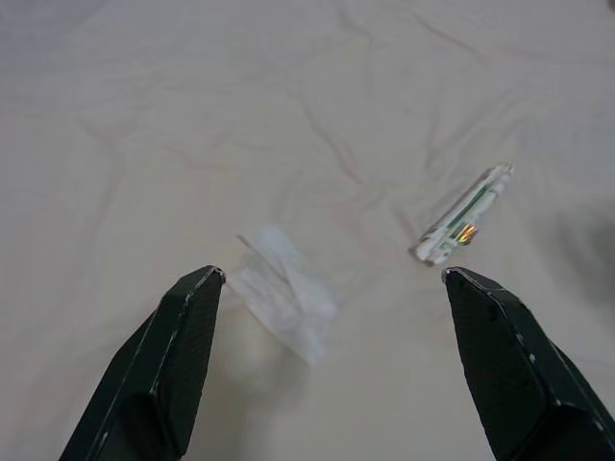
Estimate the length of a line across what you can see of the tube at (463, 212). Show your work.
Physical size ≈ 3.1 cm
Opposite edges: (454, 203), (477, 225)
Size in the image = √((477 − 454)² + (225 − 203)²) = 32 px
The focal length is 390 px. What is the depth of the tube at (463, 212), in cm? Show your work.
Distance from the camera = focal length × physical size / size in the image = 390 × 3.1 / 32 = 37.8 cm
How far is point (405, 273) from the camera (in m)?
0.357
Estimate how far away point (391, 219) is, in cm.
38.6
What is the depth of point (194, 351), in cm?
8.5
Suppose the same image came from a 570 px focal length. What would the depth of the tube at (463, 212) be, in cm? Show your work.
Distance from the camera = focal length × physical size / size in the image = 570 × 3.1 / 32 = 55.2 cm
